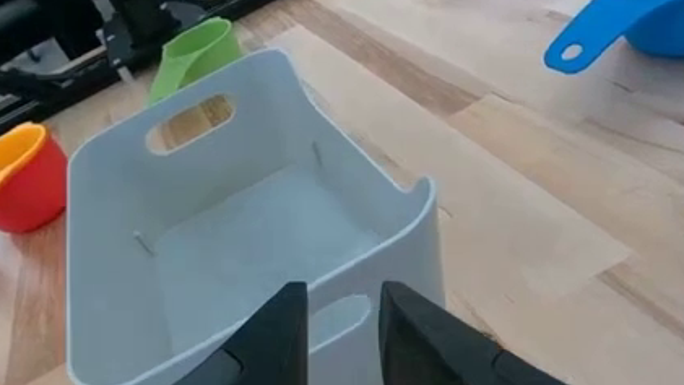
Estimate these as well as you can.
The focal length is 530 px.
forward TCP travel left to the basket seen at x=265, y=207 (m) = 0.221
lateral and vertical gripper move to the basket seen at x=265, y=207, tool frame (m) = 0.033 to the left / 0.056 down
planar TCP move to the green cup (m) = 0.100 to the left / 0.032 up
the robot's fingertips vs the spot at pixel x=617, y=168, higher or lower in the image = lower
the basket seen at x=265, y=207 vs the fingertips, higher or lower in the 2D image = higher
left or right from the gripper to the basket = left
